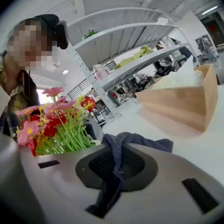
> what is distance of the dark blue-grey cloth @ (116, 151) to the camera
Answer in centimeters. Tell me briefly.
The range from the camera to the dark blue-grey cloth @ (116, 151) is 8.9 cm.
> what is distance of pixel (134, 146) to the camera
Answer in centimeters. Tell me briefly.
The range from the camera to pixel (134, 146) is 7.9 cm.
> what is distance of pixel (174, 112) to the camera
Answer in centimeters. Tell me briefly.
The range from the camera to pixel (174, 112) is 10.3 cm.
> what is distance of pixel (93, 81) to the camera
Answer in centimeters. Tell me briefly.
The range from the camera to pixel (93, 81) is 46.7 cm.
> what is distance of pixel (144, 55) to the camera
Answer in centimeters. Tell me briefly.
The range from the camera to pixel (144, 55) is 43.6 cm.
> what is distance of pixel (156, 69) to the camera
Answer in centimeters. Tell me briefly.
The range from the camera to pixel (156, 69) is 266.1 cm.
